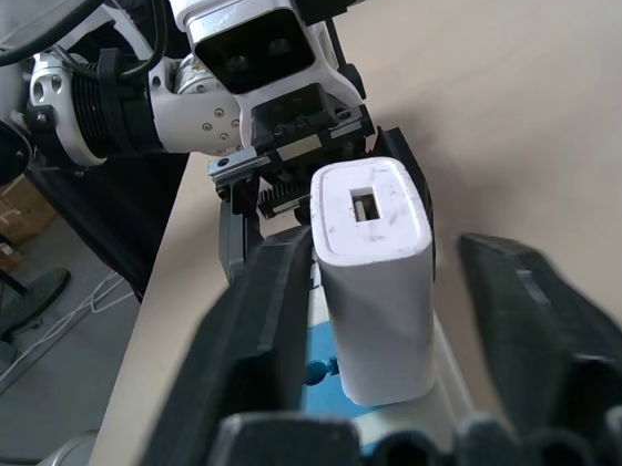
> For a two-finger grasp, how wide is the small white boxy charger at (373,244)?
about 2.3cm
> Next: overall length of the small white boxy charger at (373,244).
about 6.3cm
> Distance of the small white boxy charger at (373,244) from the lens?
about 8.9cm
